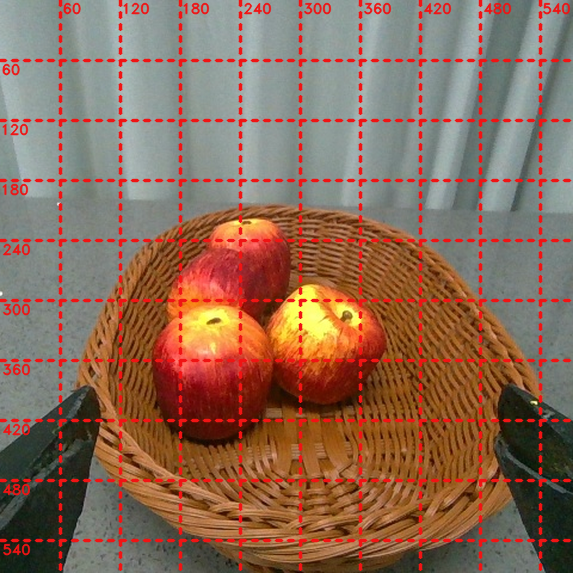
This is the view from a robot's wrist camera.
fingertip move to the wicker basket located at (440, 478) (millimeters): right 88 / down 131 / forward 83
